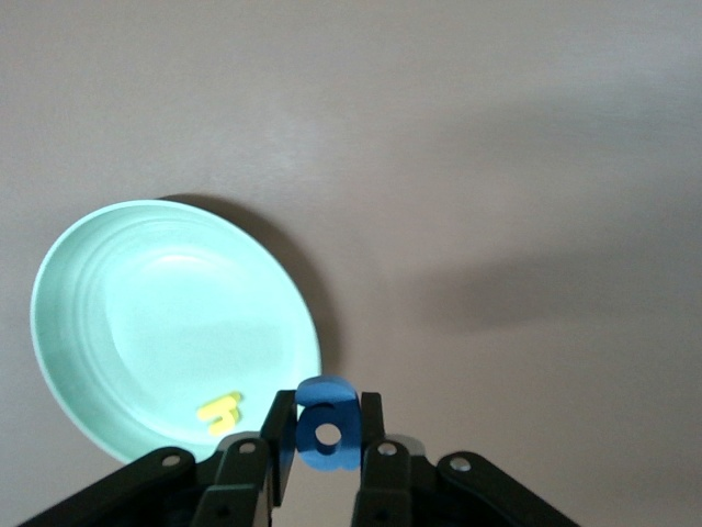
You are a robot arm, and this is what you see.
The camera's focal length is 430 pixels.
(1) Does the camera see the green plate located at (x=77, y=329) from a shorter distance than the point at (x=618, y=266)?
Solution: No.
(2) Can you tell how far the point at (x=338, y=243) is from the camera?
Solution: I'd say 26.5 centimeters.
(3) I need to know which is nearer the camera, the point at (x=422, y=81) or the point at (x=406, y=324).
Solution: Looks like the point at (x=422, y=81).
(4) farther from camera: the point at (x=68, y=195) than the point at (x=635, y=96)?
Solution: Yes.
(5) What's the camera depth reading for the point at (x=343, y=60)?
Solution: Close to 23.7 centimeters.
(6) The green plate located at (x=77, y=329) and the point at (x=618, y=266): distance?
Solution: roughly 35.5 centimeters
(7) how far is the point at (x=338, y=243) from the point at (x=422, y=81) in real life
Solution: Estimated: 10.4 centimeters.
